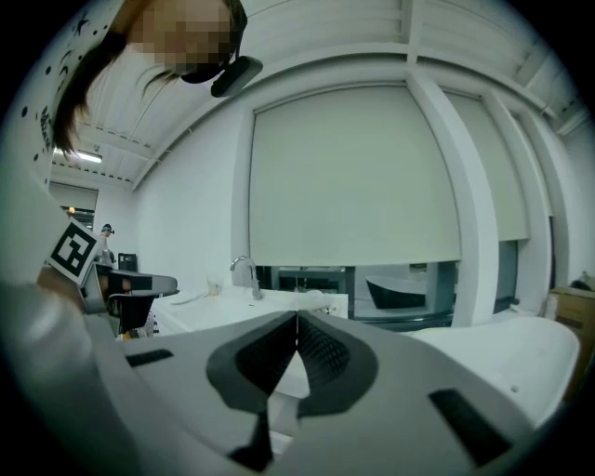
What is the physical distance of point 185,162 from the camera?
1170 millimetres

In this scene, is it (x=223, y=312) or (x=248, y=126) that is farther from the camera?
(x=248, y=126)

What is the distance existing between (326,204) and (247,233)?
61.6 cm

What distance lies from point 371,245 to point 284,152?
36.15 inches

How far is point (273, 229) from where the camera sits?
3.236ft

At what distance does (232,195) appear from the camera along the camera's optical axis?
2.953 ft

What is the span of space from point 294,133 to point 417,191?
1.00m

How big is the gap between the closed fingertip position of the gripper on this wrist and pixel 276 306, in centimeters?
64.4

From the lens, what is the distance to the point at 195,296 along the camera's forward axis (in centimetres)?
68.8

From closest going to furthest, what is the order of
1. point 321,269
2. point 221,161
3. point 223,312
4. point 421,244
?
point 223,312 → point 421,244 → point 221,161 → point 321,269

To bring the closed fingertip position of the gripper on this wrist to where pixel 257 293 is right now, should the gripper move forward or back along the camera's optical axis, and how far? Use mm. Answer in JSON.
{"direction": "forward", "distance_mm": 603}

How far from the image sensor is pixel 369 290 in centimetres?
142.4

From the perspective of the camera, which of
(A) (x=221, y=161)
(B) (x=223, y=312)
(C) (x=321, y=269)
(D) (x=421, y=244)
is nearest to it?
(B) (x=223, y=312)

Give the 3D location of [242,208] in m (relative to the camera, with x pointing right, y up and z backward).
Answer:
(-0.432, 0.234, -0.983)

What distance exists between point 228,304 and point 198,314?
7.08 inches

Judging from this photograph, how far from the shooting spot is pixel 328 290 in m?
1.35

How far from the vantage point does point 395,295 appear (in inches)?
46.32

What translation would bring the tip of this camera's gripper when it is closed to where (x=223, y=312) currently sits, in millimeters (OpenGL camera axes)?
(-375, -307, -496)

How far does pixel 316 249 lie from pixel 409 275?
302.4cm

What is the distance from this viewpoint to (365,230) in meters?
0.80

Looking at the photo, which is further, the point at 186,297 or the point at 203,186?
the point at 203,186

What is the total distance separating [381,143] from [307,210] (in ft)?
2.33

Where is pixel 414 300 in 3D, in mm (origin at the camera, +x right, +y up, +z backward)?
(1104, -589, -1087)

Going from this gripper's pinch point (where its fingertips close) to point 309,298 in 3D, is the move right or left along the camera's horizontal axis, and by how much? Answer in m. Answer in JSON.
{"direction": "right", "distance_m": 0.047}

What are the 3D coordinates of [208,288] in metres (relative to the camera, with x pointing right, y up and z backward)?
(-0.600, -0.316, -0.798)

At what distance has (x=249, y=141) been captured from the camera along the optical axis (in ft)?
3.45

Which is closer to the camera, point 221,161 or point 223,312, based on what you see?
point 223,312
